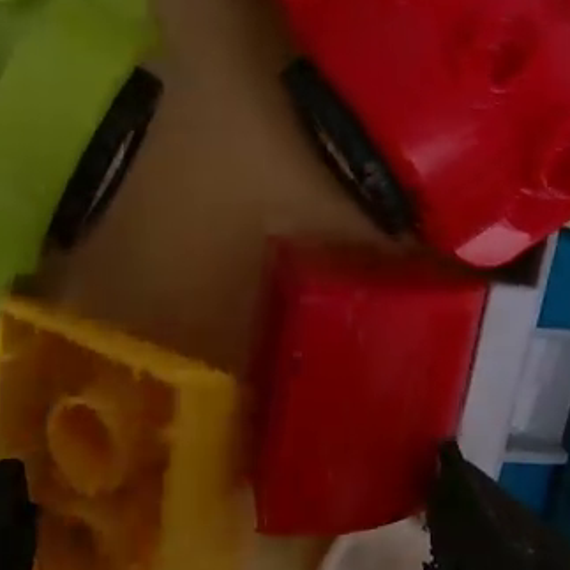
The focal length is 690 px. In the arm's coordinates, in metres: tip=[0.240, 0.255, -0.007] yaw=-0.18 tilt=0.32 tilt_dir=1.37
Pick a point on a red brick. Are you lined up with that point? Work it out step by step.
Red brick: pixel (367, 385)
Spot straight below the gripper: (226, 500)
Gap right in the picture ≈ 0.018 m
Gap up in the picture ≈ 0.018 m
Picture right, in the arm's axes = (cos(yaw), sin(yaw)) = (cos(-0.18), sin(-0.18)) = (0.984, -0.179)
Picture up, in the arm's axes = (-sin(yaw), cos(yaw)) = (0.179, 0.984)
Move = gap right * picture right + gap up * picture up = 0.018 * (0.984, -0.179) + 0.018 * (0.179, 0.984) = (0.021, 0.014) m
Goal = tip + move = (0.240, 0.255) + (0.021, 0.014) = (0.261, 0.269) m
Length of the move = sqrt(0.021^2 + 0.014^2) = 0.025 m
Lined up (within 0.02 m)? 0.025 >= 0.02, so no
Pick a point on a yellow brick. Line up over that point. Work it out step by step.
Yellow brick: pixel (89, 438)
Spot straight below the gripper: (226, 500)
Gap right in the picture ≈ -0.018 m
Gap up in the picture ≈ 0.011 m
Picture right, in the arm's axes = (cos(yaw), sin(yaw)) = (cos(-0.18), sin(-0.18)) = (0.984, -0.179)
Picture up, in the arm's axes = (-sin(yaw), cos(yaw)) = (0.179, 0.984)
Move = gap right * picture right + gap up * picture up = -0.018 * (0.984, -0.179) + 0.011 * (0.179, 0.984) = (-0.016, 0.014) m
Goal = tip + move = (0.240, 0.255) + (-0.016, 0.014) = (0.224, 0.269) m
Length of the move = sqrt((-0.016)^2 + 0.014^2) = 0.021 m
Lined up before the move (within 0.02 m)? 0.021 >= 0.02, so no
